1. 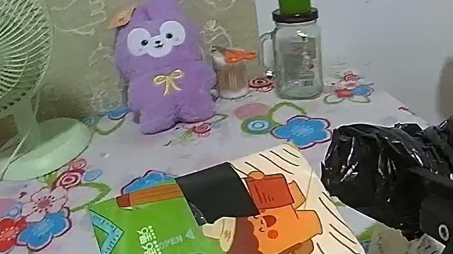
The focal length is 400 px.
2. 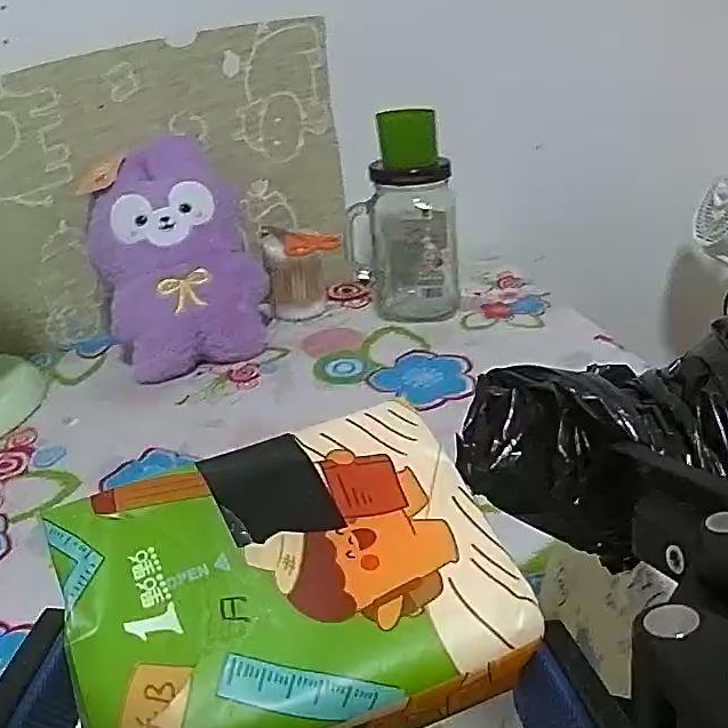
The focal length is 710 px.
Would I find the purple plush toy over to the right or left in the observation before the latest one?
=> left
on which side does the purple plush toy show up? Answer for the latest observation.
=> left
